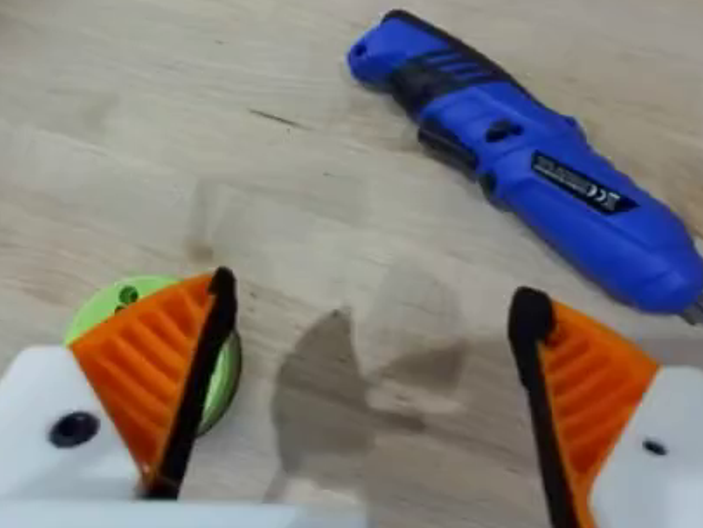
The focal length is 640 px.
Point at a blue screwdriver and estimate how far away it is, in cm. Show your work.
Location: (521, 150)
Endpoints: (521, 217), (586, 136)
Apparent size = sqrt((586 - 521)^2 + (217 - 136)^2) = 104 px
Actual size ≈ 4.9 cm
Distance = focal length * actual size / apparent size = 640 * 4.9 / 104 = 30.2 cm
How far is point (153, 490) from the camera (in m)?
0.148
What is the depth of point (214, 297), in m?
0.193
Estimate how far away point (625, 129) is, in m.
0.331
